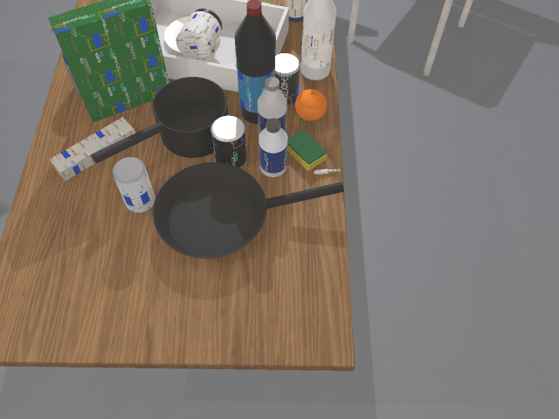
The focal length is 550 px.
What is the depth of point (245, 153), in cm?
125.3
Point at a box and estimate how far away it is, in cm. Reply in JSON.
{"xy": [84, 148], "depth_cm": 124.8}
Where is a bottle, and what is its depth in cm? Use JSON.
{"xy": [253, 58], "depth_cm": 116.3}
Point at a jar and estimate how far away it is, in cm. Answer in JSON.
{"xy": [199, 34], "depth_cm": 132.3}
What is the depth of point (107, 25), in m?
1.151
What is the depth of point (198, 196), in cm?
122.0
